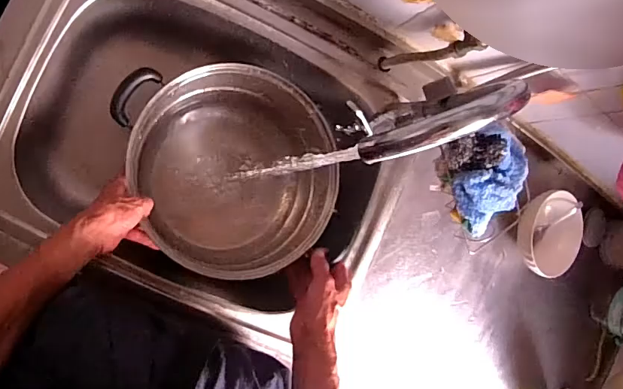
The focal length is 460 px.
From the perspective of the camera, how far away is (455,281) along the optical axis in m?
0.766

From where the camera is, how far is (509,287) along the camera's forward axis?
80.9 cm

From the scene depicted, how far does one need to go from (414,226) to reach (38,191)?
23.79 inches

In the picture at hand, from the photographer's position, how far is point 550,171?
833 mm

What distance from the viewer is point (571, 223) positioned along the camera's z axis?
0.771 metres

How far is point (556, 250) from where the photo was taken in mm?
775

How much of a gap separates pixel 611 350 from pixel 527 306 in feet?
1.134

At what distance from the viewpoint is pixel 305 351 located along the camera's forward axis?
0.556 meters

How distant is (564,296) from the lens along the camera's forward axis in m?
0.871

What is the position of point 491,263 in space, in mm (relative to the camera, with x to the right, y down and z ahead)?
(331, 125, 793)

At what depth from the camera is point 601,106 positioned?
0.573 meters

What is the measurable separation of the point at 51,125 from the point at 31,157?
0.063 meters

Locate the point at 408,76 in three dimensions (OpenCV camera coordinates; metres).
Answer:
(0.156, -0.181, 0.698)

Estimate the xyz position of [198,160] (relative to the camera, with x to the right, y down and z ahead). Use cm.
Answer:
(-18.5, -5.6, 74.3)

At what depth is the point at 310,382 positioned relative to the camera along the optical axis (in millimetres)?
524
